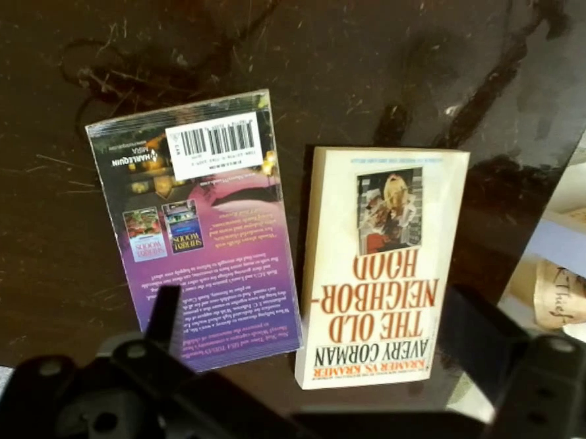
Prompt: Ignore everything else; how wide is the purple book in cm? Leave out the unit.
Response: 10.6

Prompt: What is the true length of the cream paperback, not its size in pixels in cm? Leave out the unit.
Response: 17.7

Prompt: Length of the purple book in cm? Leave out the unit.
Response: 17.5

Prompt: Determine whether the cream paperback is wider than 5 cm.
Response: yes

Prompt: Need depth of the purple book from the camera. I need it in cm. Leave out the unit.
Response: 30.5

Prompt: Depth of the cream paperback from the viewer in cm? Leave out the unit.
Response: 34.1

